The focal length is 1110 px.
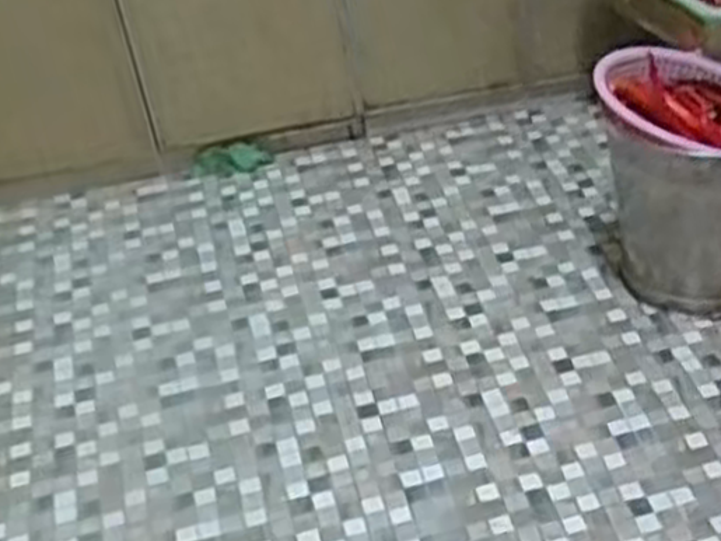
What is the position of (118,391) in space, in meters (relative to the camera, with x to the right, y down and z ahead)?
(-0.343, 0.178, 1.665)

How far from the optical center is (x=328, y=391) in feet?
5.279

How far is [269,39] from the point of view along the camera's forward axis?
6.655 ft

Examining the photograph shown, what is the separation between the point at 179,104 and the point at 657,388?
980 millimetres

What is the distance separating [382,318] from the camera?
1721mm

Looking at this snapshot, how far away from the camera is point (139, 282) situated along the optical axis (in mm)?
1862

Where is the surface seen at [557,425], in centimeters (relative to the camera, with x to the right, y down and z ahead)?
(27.3, 21.4, 151.1)

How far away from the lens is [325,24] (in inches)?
79.59

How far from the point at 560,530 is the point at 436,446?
0.724 ft

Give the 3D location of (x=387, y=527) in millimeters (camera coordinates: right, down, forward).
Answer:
(34, 326, 1400)

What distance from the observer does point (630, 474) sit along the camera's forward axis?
4.661 feet

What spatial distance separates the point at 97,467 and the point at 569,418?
64.3 centimetres

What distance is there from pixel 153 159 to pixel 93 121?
11.5cm

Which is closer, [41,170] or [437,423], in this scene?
[437,423]

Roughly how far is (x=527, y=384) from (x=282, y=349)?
1.221ft

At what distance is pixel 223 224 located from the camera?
77.37 inches

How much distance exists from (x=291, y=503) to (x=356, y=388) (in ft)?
0.738

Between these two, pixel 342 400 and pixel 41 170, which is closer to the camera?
pixel 342 400

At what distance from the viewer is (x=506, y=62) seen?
83.29 inches

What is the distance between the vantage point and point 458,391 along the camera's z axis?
1582mm
